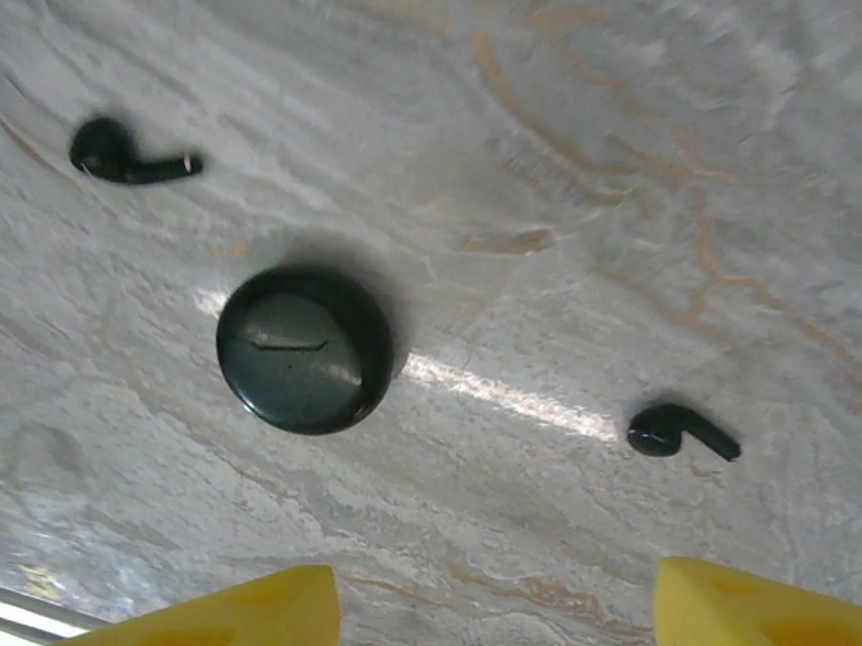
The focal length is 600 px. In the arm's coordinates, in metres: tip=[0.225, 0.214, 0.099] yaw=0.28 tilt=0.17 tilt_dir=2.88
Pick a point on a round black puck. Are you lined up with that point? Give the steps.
Round black puck: pixel (306, 350)
Spot straight below the gripper: (535, 385)
Offset right in the picture: about -0.059 m
Offset up in the picture: about 0.016 m
Picture right, in the arm's axes = (cos(yaw), sin(yaw)) = (cos(0.28), sin(0.28)) = (0.961, 0.276)
Picture up, in the arm's axes = (-sin(yaw), cos(yaw)) = (-0.276, 0.961)
Move = offset right * picture right + offset up * picture up = -0.059 * (0.961, 0.276) + 0.016 * (-0.276, 0.961) = (-0.061, -0.001) m
Target = tip + move = (0.225, 0.214) + (-0.061, -0.001) = (0.164, 0.213) m
Distance to move = sqrt((-0.061)^2 + (-0.001)^2) = 0.061 m
Lined up (within 0.02 m)? 0.061 >= 0.02, so no
